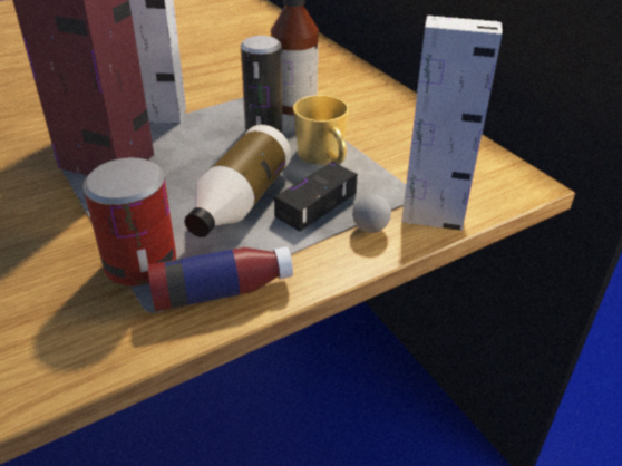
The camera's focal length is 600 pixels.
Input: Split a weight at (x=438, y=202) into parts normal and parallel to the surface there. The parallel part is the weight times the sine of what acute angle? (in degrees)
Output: 90
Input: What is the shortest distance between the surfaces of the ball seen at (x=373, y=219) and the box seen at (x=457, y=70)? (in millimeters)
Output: 18
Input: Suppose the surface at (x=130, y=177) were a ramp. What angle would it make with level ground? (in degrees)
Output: 0
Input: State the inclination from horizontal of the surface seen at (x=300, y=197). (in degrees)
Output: 0
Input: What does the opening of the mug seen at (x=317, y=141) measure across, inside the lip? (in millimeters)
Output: 68
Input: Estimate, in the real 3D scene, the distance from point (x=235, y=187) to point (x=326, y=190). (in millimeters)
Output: 107
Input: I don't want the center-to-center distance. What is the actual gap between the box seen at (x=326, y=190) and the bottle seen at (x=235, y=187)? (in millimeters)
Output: 17
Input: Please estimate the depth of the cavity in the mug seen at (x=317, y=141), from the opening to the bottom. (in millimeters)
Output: 62
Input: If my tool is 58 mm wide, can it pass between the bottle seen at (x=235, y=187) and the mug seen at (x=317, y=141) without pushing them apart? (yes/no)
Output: no
